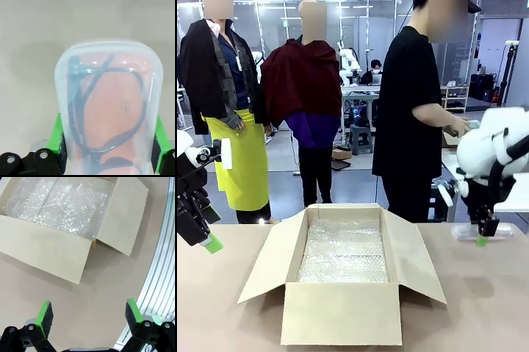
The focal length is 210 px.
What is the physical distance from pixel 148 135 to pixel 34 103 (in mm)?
195

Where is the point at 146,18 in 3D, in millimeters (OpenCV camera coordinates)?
(63, -74, 213)

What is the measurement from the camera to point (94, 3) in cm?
21.2

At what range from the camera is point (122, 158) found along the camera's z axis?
12.9cm

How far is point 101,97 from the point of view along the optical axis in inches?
4.63

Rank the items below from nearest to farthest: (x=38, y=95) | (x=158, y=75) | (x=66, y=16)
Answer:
(x=158, y=75) < (x=66, y=16) < (x=38, y=95)

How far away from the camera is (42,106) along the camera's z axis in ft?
0.93

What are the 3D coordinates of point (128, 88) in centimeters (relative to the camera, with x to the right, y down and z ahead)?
(2.2, 0.1, 11.4)

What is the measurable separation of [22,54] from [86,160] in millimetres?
167

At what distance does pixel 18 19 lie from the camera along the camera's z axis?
0.750 feet

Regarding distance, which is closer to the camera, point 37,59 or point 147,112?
point 147,112

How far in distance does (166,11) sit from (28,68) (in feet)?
0.58

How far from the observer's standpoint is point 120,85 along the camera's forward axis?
0.375ft

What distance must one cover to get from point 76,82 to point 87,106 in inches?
0.61

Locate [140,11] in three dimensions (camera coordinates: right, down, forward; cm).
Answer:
(5.6, -8.0, 21.0)

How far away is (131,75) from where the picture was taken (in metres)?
0.11

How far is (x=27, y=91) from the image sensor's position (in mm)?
276

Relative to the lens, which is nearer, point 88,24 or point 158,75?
point 158,75

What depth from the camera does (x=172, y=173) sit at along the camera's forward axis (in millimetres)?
87

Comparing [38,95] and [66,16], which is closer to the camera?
[66,16]

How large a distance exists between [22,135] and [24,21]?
0.18 meters

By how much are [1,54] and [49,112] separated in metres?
0.10

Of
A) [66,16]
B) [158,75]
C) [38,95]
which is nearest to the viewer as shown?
[158,75]
